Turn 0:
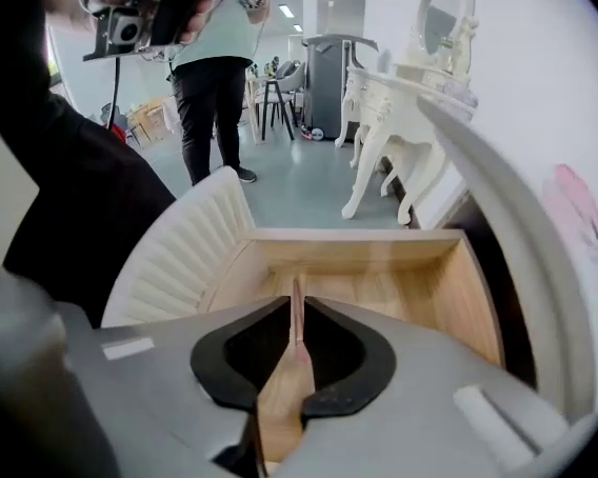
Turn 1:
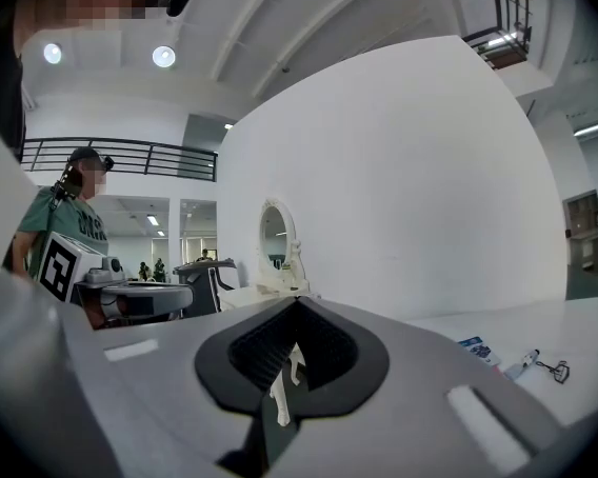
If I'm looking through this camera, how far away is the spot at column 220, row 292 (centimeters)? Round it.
158
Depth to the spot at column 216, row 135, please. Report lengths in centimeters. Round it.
393
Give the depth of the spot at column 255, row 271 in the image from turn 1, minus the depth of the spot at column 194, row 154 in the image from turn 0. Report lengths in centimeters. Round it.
96
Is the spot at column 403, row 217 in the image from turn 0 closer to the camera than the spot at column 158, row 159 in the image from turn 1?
Yes.
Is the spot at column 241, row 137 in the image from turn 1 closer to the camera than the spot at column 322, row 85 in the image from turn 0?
No.
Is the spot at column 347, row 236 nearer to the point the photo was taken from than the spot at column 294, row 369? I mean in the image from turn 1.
Yes.
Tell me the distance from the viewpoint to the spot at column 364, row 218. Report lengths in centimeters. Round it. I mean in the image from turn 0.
97
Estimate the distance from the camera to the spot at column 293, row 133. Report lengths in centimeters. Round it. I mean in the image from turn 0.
169
